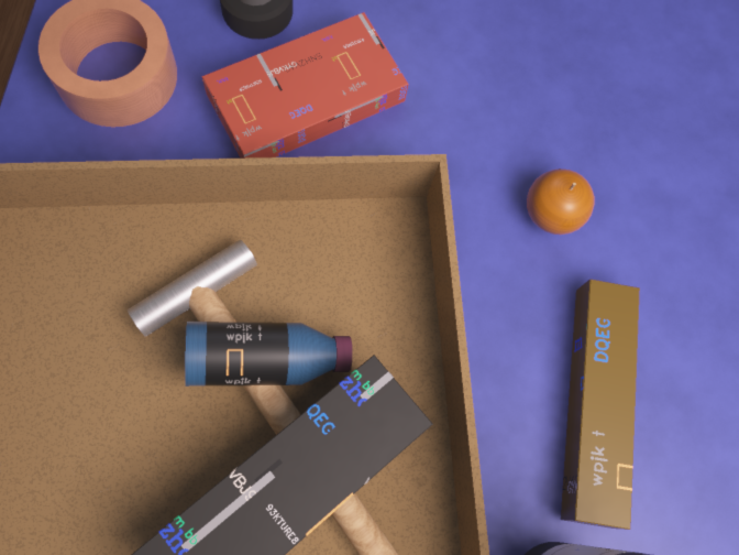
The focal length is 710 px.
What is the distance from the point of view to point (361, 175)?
0.611m

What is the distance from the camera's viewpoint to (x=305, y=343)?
56.1cm

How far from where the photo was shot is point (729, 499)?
0.600m

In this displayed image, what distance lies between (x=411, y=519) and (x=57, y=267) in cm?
36.7

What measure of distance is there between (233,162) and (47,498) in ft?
0.989

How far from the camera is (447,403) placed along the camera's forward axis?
60.3 centimetres

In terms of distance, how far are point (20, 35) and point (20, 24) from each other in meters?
0.032

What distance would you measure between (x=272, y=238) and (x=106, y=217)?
0.147 m

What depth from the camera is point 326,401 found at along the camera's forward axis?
0.524 metres

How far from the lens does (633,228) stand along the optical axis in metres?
0.672

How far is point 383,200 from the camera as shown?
65.8 cm

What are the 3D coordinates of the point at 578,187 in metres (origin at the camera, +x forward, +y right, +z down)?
(0.620, 0.184, -0.079)

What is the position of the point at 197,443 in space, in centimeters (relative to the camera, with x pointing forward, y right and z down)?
(57.9, -14.0, 13.5)

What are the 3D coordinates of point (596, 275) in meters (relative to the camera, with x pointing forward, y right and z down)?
(0.654, 0.210, -0.001)

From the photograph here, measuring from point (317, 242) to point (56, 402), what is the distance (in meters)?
0.253

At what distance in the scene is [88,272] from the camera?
61.6 centimetres

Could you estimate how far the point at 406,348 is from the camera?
2.023 feet

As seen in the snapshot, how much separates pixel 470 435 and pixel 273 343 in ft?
0.545
